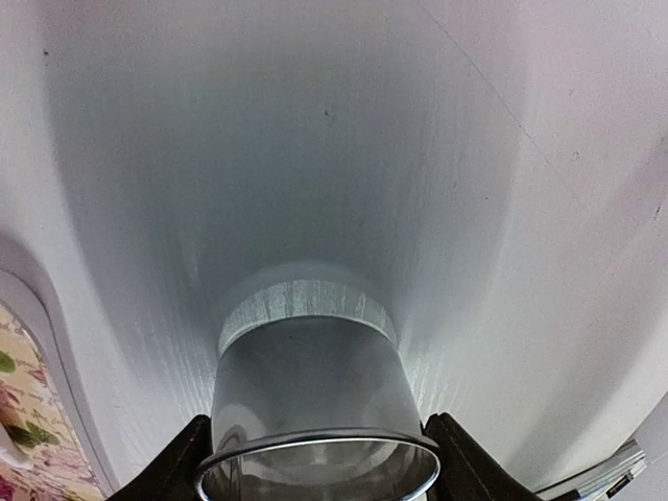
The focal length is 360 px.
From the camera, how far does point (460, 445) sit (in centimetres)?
7.3

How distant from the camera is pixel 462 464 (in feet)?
0.219

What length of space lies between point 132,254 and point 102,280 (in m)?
0.014

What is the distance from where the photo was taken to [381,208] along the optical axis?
0.083 metres

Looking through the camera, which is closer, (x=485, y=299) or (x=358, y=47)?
(x=358, y=47)

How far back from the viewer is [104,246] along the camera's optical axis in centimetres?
7.9

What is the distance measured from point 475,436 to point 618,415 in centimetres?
15.3

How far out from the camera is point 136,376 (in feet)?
0.334

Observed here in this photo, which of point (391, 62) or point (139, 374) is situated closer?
point (391, 62)

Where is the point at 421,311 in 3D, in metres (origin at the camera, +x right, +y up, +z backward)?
(0.027, -0.017, -0.101)

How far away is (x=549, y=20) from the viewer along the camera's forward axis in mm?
63

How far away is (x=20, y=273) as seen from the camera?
0.078 meters

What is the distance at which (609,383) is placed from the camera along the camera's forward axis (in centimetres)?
15.2

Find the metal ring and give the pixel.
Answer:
(308,397)

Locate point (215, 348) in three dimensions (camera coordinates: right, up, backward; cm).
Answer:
(-3.2, -2.8, -9.8)

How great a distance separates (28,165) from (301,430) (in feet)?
0.288

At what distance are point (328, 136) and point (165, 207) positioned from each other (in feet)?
0.131
